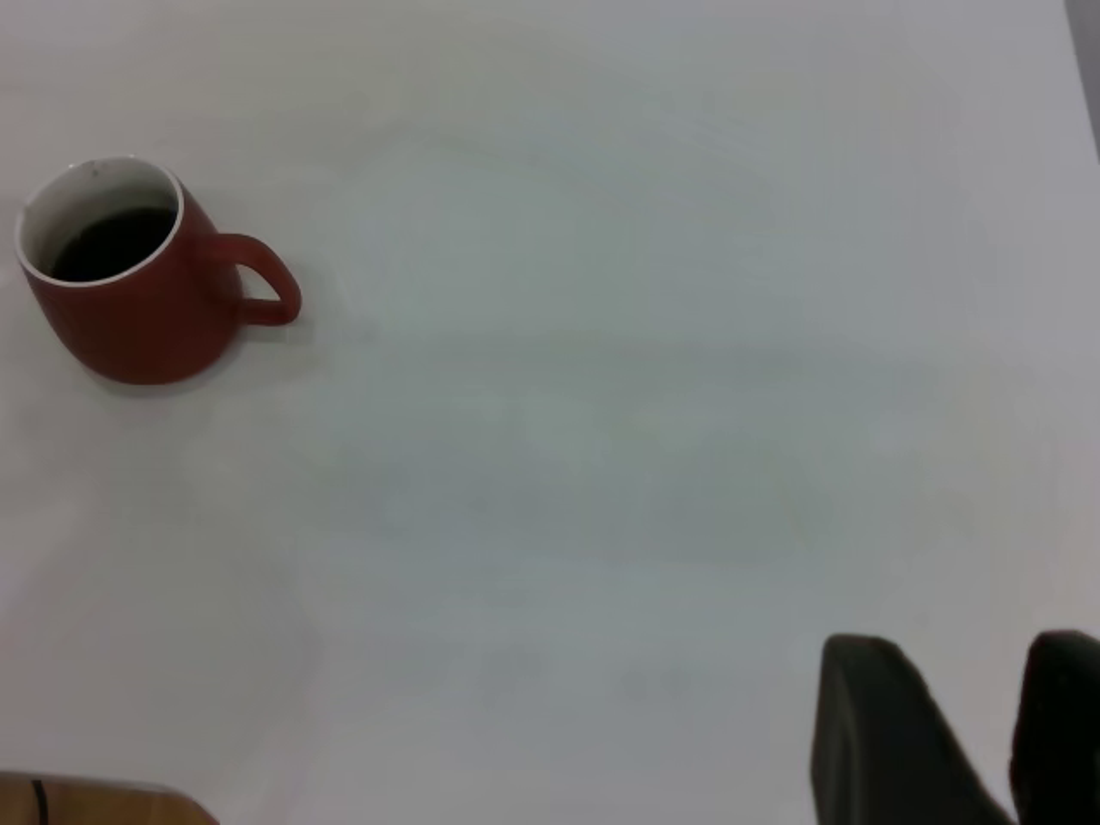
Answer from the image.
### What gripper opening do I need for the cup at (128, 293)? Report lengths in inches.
3.7 in

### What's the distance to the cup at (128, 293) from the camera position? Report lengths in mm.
504 mm

